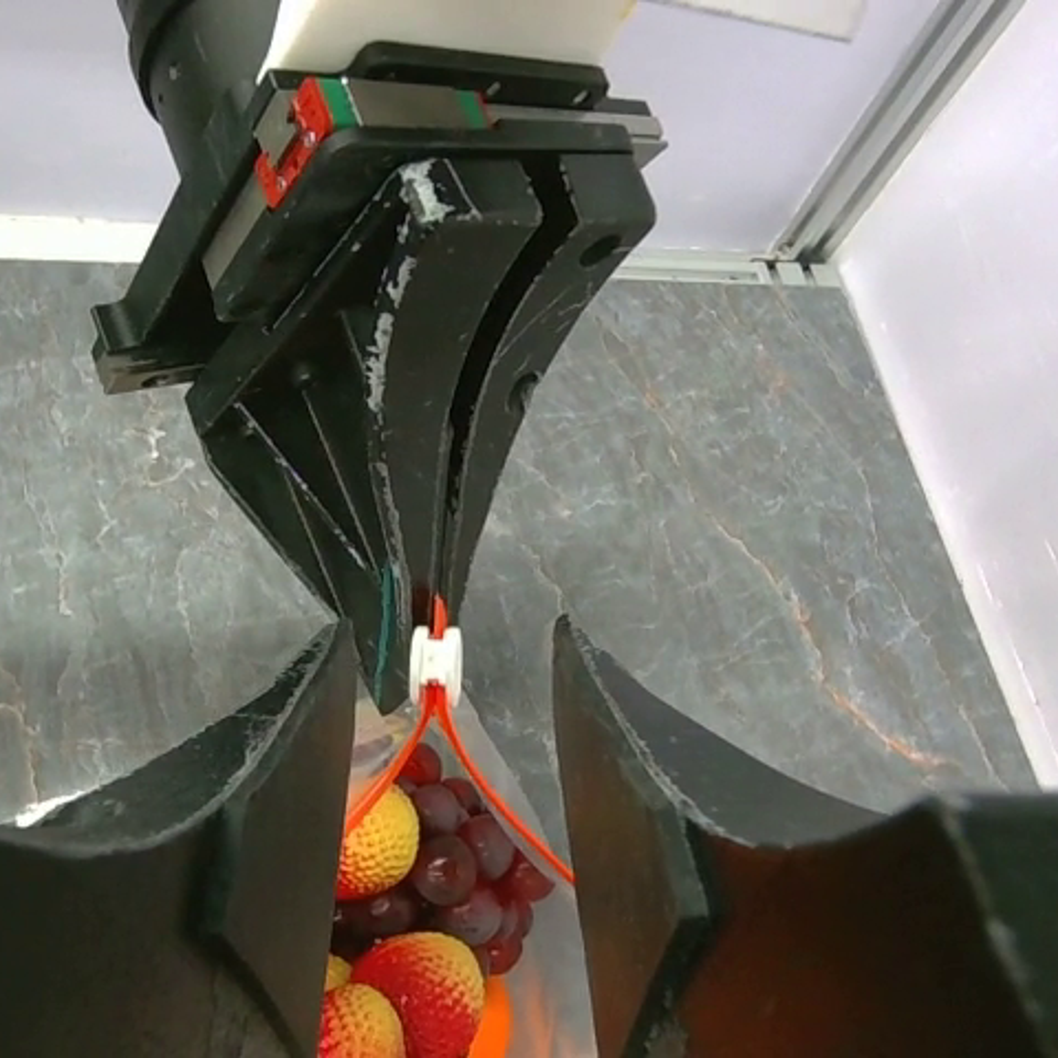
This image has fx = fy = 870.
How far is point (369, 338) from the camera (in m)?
0.14
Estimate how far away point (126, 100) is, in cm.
51.6
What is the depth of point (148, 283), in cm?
16.4
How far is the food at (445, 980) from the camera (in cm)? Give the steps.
True size ≈ 2.6 cm
Opposite edges: (399, 1016), (474, 959)
Apparent size = √((474 − 399)² + (1016 − 959)²) = 94 px
Distance = focal length × true size / apparent size = 870 × 2.6 / 94 = 24.1 cm
